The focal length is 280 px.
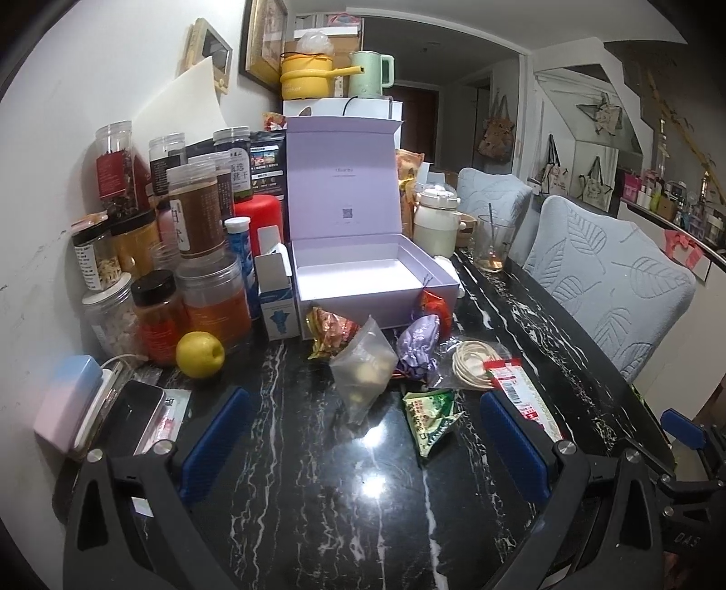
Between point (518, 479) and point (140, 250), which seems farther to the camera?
point (140, 250)

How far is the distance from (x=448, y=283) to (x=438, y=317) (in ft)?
0.37

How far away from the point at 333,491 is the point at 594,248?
25.68 inches

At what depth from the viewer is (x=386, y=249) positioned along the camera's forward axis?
0.56 meters

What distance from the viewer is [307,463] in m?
0.21

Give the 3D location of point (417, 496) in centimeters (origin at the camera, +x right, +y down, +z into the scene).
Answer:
(4.6, 15.4, 18.6)

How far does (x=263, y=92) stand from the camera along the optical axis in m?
0.85

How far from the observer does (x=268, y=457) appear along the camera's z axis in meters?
0.21

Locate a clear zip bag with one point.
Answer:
[363,368]

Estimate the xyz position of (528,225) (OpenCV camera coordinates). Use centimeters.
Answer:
(127.1, -62.1, 178.9)

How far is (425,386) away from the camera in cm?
27.4

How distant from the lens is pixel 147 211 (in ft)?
0.91

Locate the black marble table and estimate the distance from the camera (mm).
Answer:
[318, 477], 200 mm

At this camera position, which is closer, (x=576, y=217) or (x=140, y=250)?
(x=140, y=250)

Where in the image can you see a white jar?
(438, 223)

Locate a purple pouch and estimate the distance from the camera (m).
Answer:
(420, 347), 0.273 m

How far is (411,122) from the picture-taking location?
3282 millimetres

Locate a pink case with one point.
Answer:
(68, 400)

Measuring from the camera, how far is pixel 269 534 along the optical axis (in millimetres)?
150

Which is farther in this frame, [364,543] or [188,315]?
[188,315]

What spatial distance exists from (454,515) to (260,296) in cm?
29.9

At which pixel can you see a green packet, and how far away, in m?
[431, 420], 0.236 m

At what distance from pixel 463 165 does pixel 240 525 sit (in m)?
3.72
